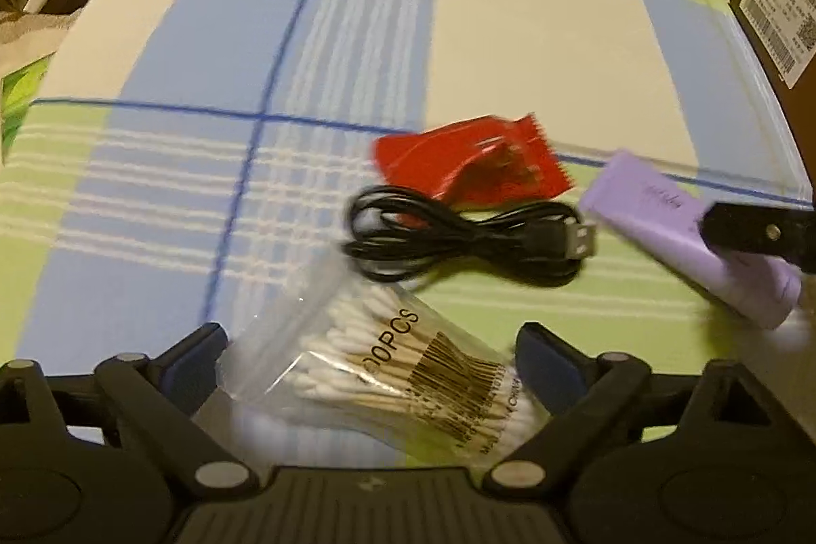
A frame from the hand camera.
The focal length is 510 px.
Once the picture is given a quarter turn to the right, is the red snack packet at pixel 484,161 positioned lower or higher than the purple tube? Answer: higher
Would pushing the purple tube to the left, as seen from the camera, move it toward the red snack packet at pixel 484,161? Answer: yes
